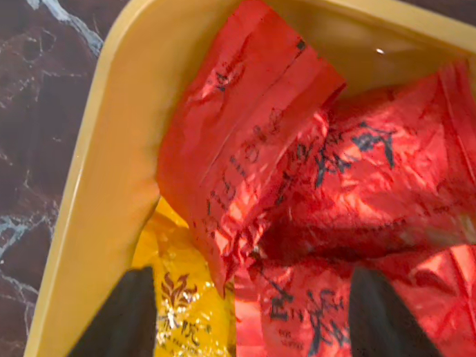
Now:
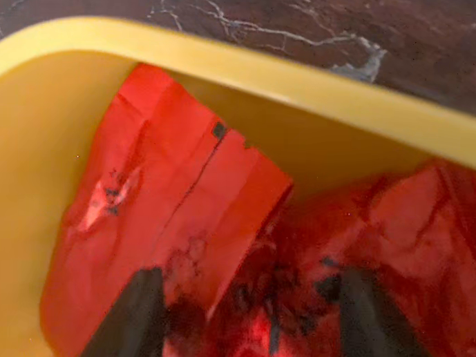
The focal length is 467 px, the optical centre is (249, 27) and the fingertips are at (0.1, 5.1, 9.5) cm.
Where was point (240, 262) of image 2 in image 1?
[302, 128]
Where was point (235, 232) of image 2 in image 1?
[303, 108]
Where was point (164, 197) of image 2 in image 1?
[258, 83]
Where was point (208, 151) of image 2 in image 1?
[291, 57]
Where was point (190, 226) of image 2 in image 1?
[273, 102]
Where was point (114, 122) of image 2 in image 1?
[227, 33]
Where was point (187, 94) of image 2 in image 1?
[280, 19]
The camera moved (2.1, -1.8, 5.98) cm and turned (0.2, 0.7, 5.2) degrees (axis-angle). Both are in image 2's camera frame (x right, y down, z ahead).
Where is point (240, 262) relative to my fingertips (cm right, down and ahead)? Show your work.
Same point in image 1: (302, 128)
Lens distortion: small
With the camera's turn undone = (302, 128) rotated by (-0.2, -0.7, -5.2) degrees = (305, 125)
Shift in y = 125 - 262 = -137 px
Pixels from centre = 125 - 27 = 98 px
Depth = (focal length * move down - pixels from centre * move ahead) / shift = (467 * (-1.8) - 98 * 5.98) / (-137) = (-840.6 - 586.04) / (-137) = -1426.64 / (-137) = 10.4 cm
Right of the camera ~ -0.2 cm
Down from the camera ~ 4.9 cm
From the fingertips = (right, down, depth) - fingertips = (-0.2, 4.9, 10.4) - (0.1, 5.1, 9.5) = (-0.3, -0.2, 0.9) cm
If I closed now, would that point be between the fingertips? maybe
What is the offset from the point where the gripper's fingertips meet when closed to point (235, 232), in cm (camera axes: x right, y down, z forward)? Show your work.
Same point in image 1: (303, 108)
Lens distortion: small
With the camera's turn undone = (303, 108) rotated by (-0.2, -0.7, -5.2) degrees = (304, 105)
Shift in y = 105 - 232 = -127 px
Pixels from centre = 105 - 27 = 78 px
Depth = (focal length * move down - pixels from centre * move ahead) / shift = (467 * (-1.8) - 78 * 5.98) / (-127) = (-840.6 - 466.44) / (-127) = -1307.04 / (-127) = 10.3 cm
Right of the camera ~ -0.3 cm
Down from the camera ~ 4.2 cm
From the fingertips = (right, down, depth) - fingertips = (-0.3, 4.2, 10.3) - (0.1, 5.1, 9.5) = (-0.4, -0.9, 0.8) cm
If I closed now, would that point be between the fingertips? maybe
